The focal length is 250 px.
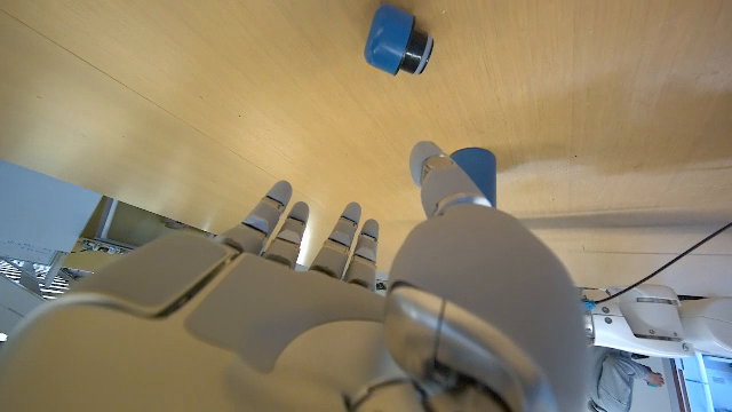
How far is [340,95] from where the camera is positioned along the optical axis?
0.311m

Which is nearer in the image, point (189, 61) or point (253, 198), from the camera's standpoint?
point (189, 61)

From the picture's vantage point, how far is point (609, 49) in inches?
8.31

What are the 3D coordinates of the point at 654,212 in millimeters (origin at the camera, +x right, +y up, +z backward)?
(478, 0, -413)

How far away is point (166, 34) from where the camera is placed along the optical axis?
0.281 m

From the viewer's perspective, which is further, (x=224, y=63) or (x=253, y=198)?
(x=253, y=198)

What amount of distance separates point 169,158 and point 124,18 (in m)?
0.354

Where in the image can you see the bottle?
(474,168)

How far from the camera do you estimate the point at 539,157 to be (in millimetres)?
347

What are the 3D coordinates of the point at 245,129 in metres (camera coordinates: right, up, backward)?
(-0.190, 0.125, -0.417)

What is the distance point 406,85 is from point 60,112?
0.642 metres

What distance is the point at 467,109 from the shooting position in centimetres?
29.3

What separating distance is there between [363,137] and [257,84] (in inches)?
6.05

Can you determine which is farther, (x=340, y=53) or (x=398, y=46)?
(x=340, y=53)

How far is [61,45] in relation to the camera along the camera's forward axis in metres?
0.325

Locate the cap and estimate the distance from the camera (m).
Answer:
[398,41], 0.201 m

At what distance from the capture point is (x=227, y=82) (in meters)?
0.328

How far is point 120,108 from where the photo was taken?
0.426 metres

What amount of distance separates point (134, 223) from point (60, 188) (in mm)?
893
